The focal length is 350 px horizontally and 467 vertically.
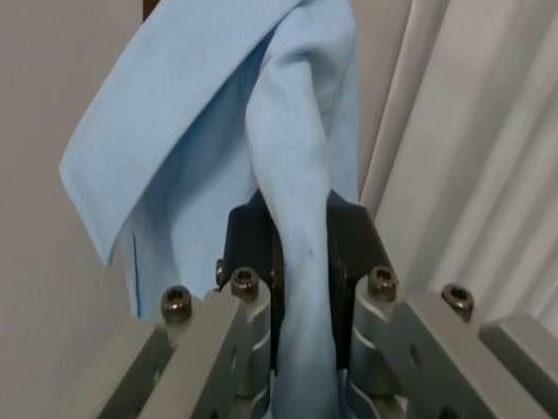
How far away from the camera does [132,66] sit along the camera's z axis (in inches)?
5.11

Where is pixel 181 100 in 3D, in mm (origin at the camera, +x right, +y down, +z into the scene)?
(-37, -31, 128)

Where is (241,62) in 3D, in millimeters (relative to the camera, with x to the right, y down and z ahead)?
(-15, -42, 131)

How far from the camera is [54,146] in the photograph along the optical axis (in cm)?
29.3

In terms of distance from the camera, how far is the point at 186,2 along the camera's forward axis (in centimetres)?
12.6

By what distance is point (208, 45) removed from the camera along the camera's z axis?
0.13 m

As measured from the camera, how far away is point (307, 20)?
126 mm

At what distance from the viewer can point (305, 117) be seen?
0.388 feet

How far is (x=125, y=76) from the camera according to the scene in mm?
130

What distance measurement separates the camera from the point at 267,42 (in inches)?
5.15

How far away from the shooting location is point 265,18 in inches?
4.99

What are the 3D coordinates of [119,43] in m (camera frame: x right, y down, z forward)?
(-0.144, -0.113, 0.300)
